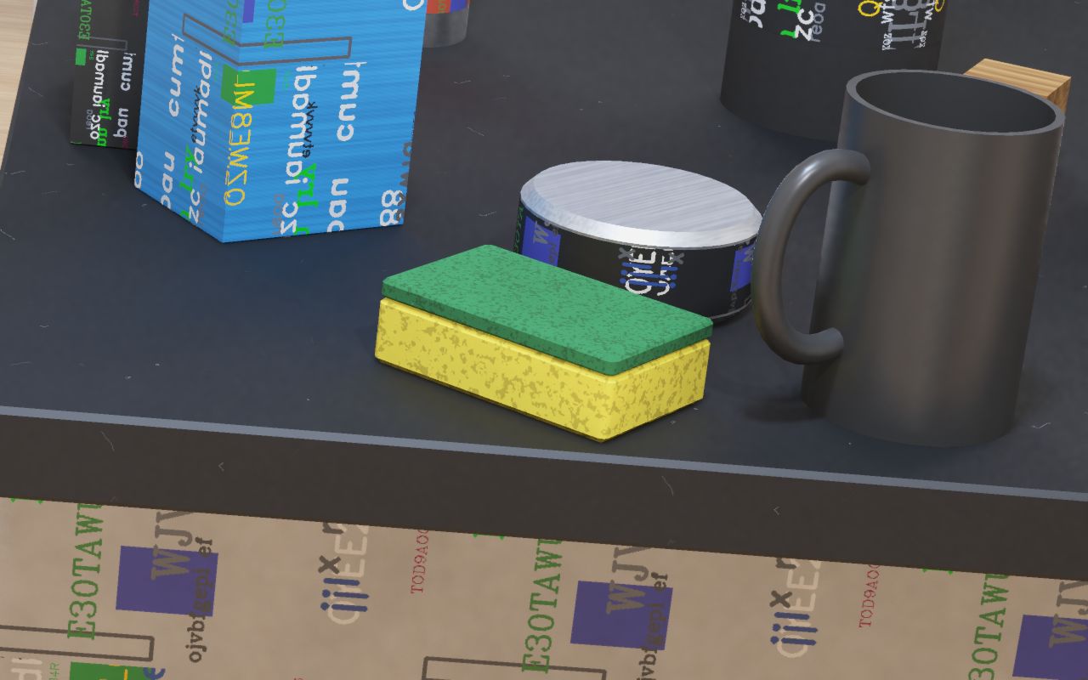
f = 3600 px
What distance is the mug at (918, 256) from the camera at?
About 113.0cm
Tell me how far into the scene the can at (643, 232) sits, measured from the camera.
About 121.3cm
Need depth of the point at (481, 259) from the camera.
About 118.4cm
How far apart, point to point, are the can at (643, 232) and the mug at (918, 256)?
About 11.8cm
Estimate the camera's range to the sponge at (543, 341).
About 112.2cm
How far does the camera sit from the point at (957, 172)?
About 111.9cm
How far is the point at (817, 252) from me, looking through this camera?
About 132.6cm
Please determine how far apart the sponge at (543, 341) and the point at (950, 317) are.
About 13.0cm
